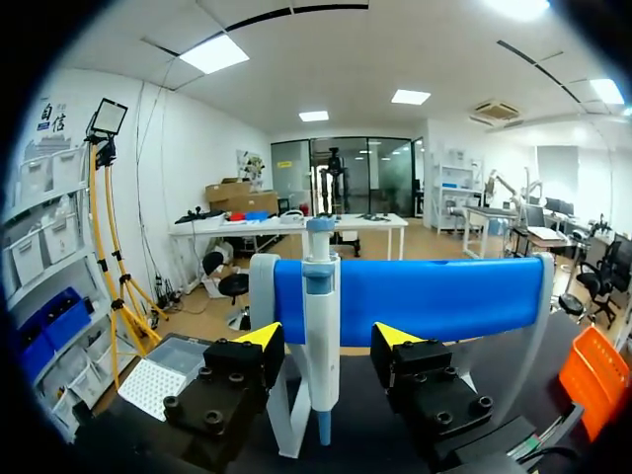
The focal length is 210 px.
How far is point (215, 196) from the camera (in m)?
2.675
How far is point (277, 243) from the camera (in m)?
3.767
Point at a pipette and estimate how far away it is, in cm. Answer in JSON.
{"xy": [321, 297], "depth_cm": 12.3}
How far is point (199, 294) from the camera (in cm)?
203.4
